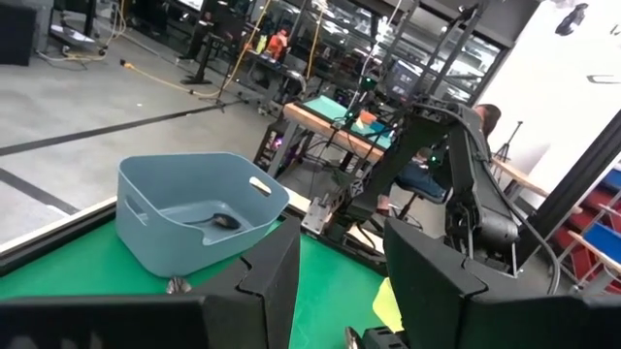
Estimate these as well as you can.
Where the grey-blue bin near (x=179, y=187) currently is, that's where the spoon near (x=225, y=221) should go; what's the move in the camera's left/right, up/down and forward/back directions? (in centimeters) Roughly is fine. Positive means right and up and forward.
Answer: [-8, +7, -4]
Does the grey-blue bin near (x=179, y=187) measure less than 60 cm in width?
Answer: Yes.
